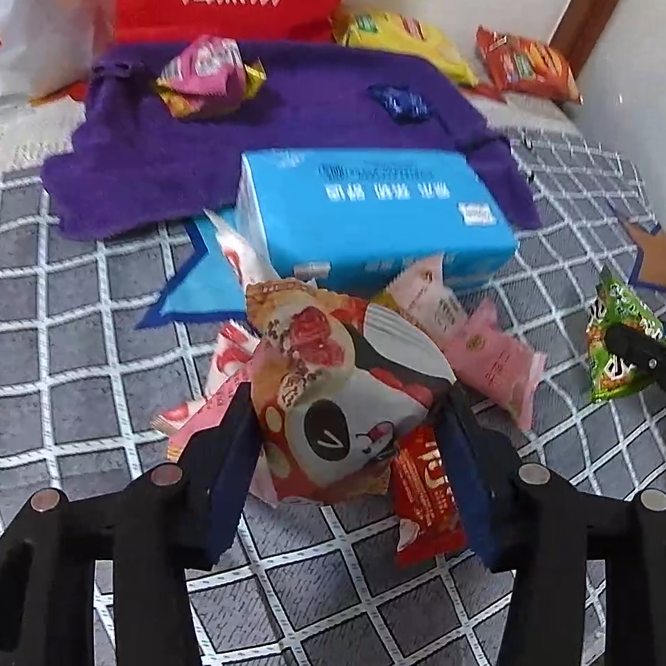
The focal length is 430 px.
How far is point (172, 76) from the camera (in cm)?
28.4
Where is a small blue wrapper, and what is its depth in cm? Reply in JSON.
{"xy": [399, 102], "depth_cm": 37.9}
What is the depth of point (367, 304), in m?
0.111
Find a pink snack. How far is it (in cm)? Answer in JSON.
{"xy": [488, 358], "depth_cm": 22.3}
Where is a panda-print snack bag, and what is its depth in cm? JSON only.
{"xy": [342, 374], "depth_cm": 9.2}
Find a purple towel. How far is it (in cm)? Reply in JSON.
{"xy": [146, 190], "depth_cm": 22.5}
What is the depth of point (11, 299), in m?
0.195
